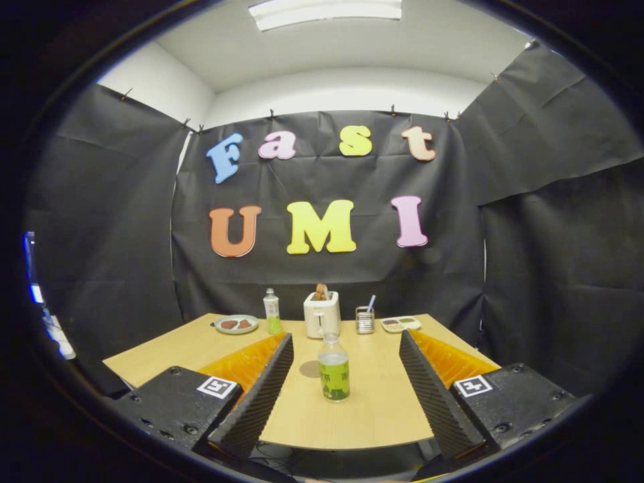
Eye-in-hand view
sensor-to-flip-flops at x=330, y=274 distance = Not in frame.
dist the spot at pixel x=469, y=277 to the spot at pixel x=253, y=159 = 144.8 cm.
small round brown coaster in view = Yes.
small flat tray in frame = Yes.
